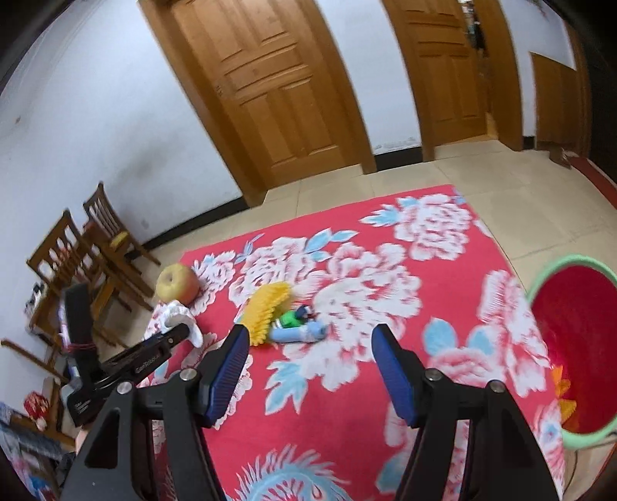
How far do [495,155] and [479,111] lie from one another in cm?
48.1

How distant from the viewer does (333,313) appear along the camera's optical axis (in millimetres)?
246

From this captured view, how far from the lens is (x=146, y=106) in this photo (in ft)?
3.540

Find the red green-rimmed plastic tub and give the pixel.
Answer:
(579, 347)

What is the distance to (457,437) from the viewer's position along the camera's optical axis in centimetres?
12.1

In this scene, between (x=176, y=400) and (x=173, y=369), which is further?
(x=173, y=369)

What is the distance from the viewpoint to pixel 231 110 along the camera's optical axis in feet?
4.482

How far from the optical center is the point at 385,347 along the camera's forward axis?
100 millimetres

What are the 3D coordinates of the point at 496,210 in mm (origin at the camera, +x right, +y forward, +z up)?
(965, 915, 298)

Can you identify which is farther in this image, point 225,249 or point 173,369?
point 225,249

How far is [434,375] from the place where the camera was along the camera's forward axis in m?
0.073

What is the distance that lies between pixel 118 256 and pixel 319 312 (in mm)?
1673

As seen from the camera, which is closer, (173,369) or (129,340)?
(173,369)

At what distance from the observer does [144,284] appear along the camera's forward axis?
144.5cm

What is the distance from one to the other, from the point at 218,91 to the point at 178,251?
1.327 meters

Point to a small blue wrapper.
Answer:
[305, 333]

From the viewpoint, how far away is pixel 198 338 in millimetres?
250

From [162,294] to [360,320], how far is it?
28.6 cm

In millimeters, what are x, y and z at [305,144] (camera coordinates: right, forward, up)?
(-26, 1573, 906)
